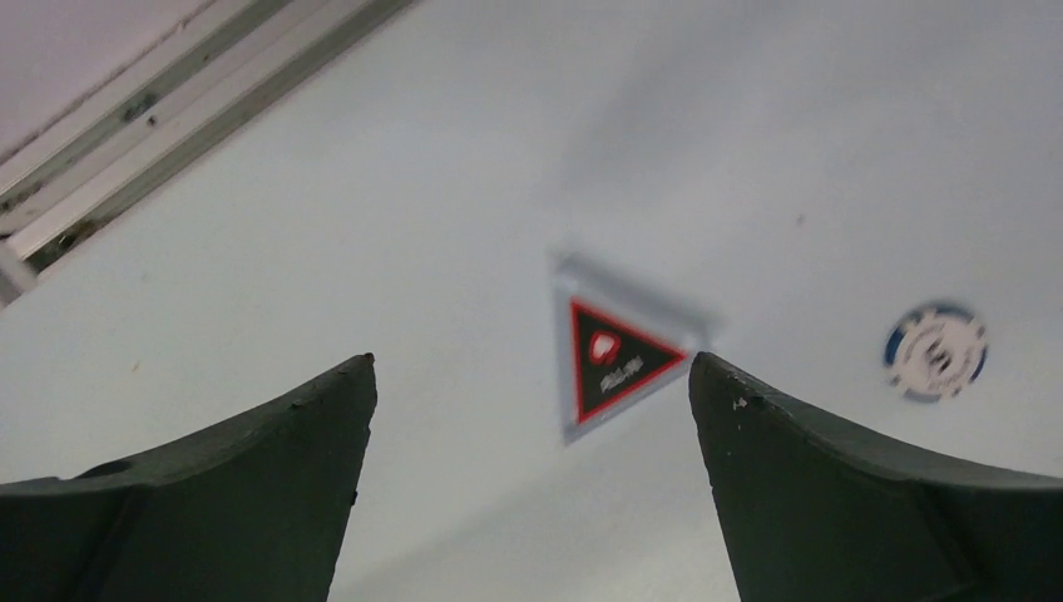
Query: Depth estimate for the blue-and-white poker chip, please. In cm, please.
Result: 21.8
Query: Teleop here, how wide is the blue-and-white poker chip so I can set the jaws (cm)?
Result: 4.1
